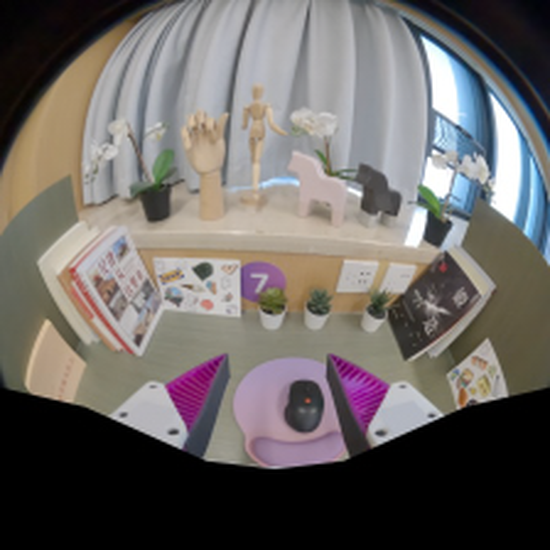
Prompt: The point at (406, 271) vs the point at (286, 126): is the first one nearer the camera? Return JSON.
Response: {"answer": true}

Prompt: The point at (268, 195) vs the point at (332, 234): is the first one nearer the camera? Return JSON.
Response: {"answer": false}

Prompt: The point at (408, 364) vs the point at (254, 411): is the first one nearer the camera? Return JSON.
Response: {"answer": false}

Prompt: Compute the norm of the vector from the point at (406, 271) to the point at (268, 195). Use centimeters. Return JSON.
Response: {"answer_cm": 45.7}

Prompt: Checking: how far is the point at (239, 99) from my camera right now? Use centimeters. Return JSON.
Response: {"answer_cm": 50.4}

